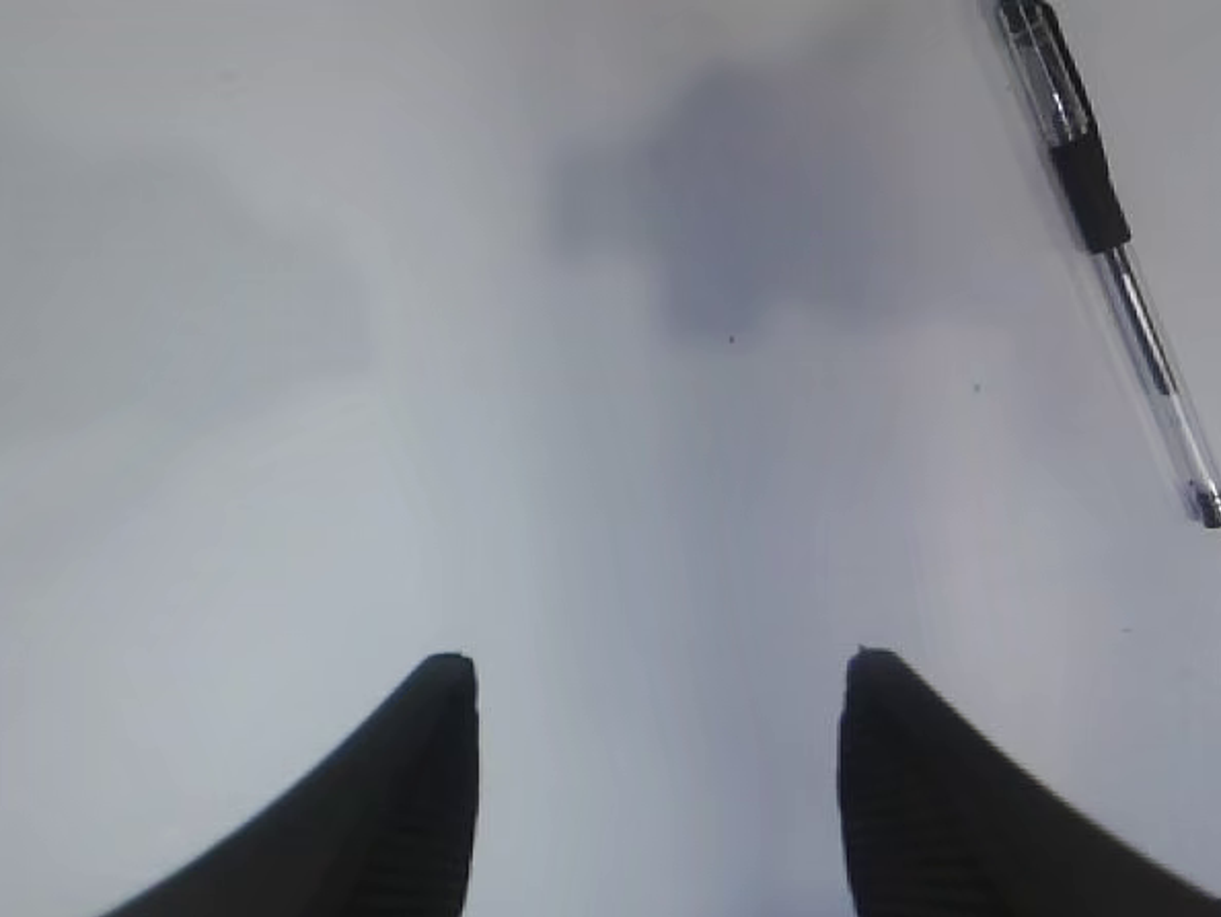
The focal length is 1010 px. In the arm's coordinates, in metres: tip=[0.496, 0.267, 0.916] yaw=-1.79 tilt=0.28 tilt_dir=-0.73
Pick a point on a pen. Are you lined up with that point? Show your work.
Pen: at (1041, 56)
Where the gripper would land: (577, 514)
Offset right in the image ≈ 0.116 m
Offset up in the image ≈ 0.116 m
Image right, in the arm's axes = (cos(yaw), sin(yaw)) = (cos(-1.79), sin(-1.79)) = (-0.217, -0.976)
Image up, in the arm's axes = (-sin(yaw), cos(yaw)) = (0.976, -0.217)
Move = offset right × image right + offset up × image up = 0.116 × (-0.217, -0.976) + 0.116 × (0.976, -0.217) = (0.088, -0.138) m
Goal = tip + move = (0.496, 0.267) + (0.088, -0.138) = (0.584, 0.129) m
Distance to move = √(0.088² + (-0.138)²) = 0.164 m
Lined up (within 0.02 m)? 0.164 ≥ 0.02, so no
